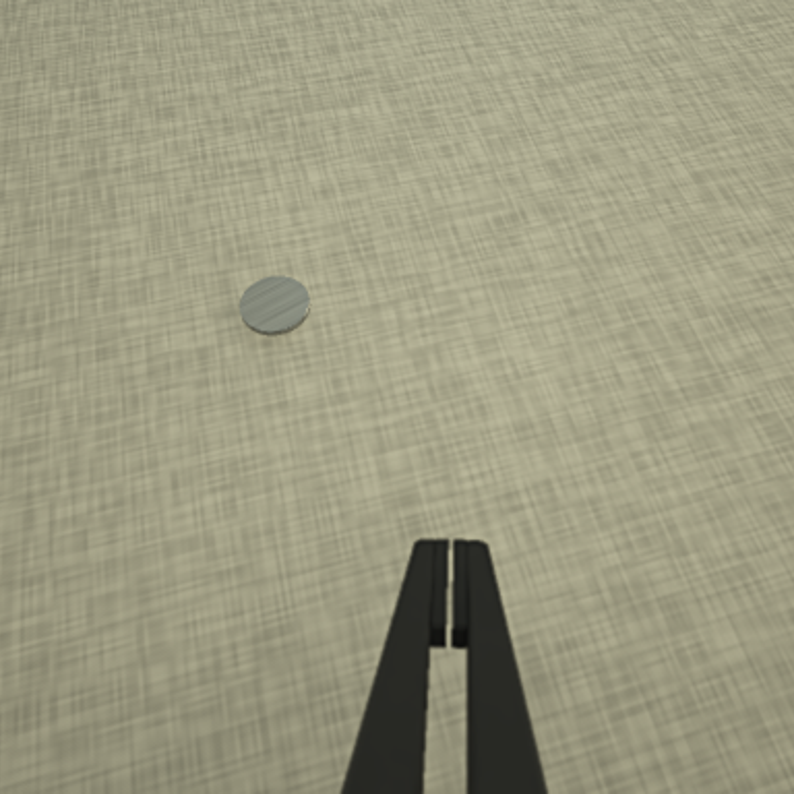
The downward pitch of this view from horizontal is 62 degrees.
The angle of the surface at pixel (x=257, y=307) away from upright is 90 degrees.
